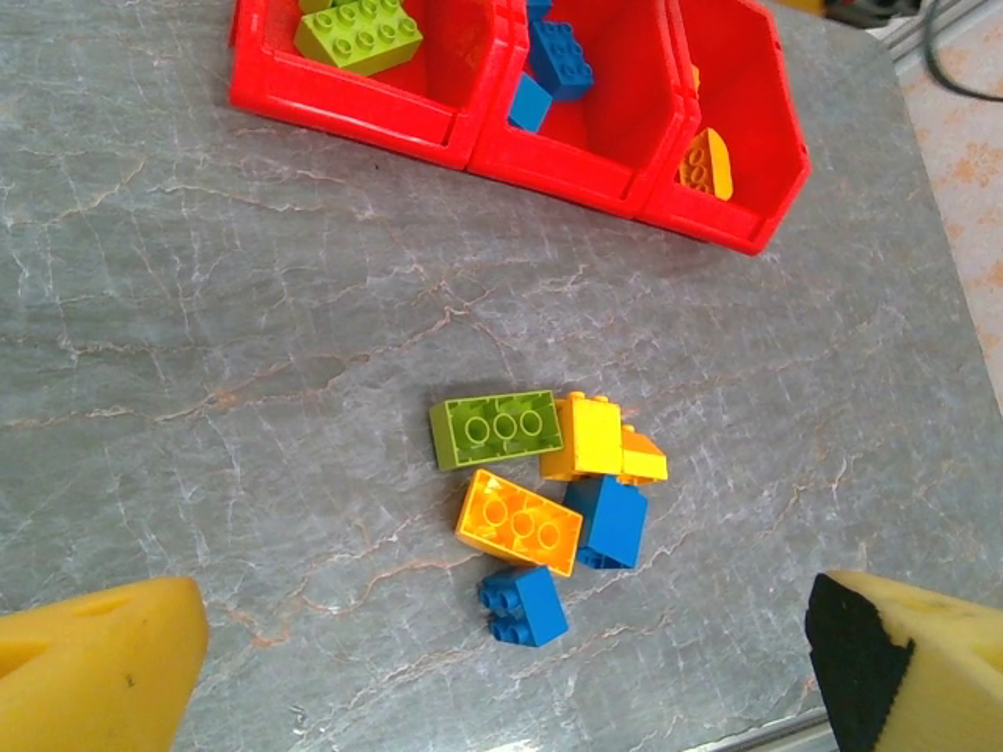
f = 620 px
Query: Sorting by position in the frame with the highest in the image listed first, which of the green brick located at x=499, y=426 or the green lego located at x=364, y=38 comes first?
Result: The green lego.
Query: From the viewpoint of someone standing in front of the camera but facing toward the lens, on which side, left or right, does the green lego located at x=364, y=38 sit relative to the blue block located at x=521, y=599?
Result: Right.
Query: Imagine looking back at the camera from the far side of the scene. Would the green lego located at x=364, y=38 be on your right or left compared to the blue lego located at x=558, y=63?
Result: Right.
